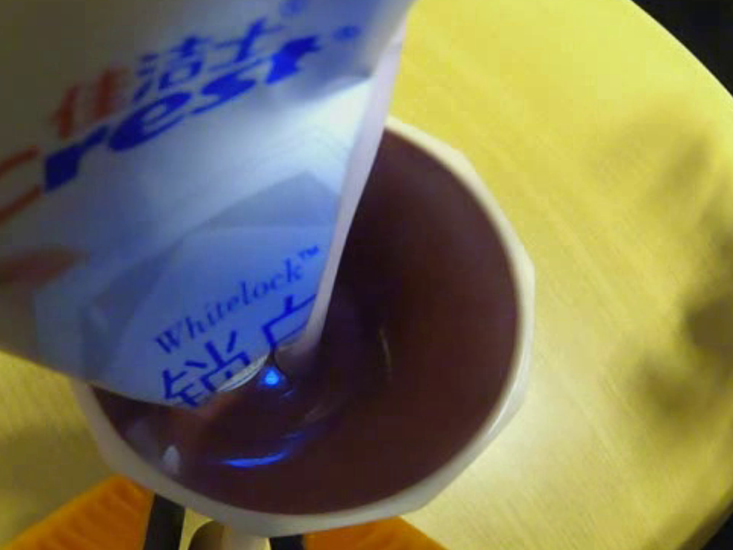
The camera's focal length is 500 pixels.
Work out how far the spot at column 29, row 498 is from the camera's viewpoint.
14.8 cm or so.
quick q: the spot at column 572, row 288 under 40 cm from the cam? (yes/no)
yes
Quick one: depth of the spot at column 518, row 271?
About 8.8 cm from the camera.
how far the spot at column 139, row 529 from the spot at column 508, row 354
They're about 8.6 cm apart.
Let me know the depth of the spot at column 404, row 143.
It's roughly 8.8 cm from the lens.
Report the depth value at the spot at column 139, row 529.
It's about 8.5 cm away.
